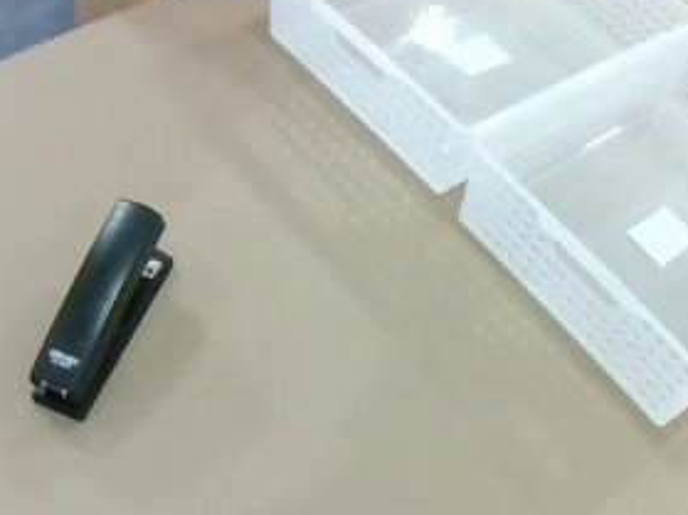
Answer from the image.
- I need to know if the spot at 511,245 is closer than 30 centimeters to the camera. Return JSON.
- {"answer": false}
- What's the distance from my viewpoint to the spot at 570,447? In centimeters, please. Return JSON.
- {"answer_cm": 51.3}
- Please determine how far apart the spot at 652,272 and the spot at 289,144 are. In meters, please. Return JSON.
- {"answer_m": 0.267}
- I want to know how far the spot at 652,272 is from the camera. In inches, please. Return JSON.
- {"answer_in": 23.8}
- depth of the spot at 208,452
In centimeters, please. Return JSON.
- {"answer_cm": 47.2}
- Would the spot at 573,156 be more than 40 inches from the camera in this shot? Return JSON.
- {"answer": false}
